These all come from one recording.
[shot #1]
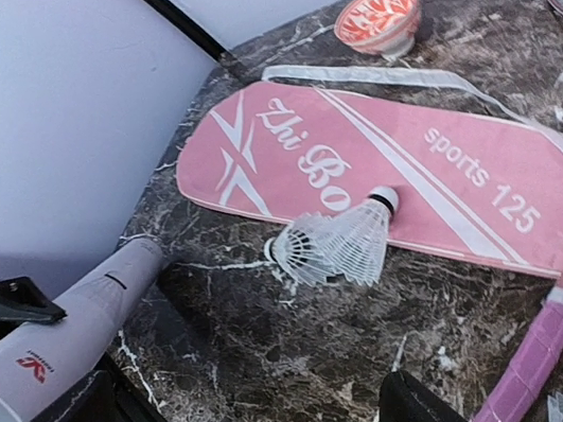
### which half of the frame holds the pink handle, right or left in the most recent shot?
Right

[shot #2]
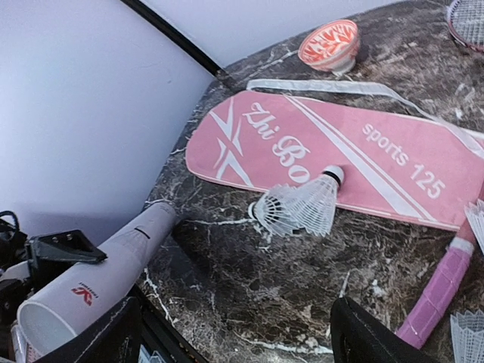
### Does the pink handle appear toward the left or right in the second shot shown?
Right

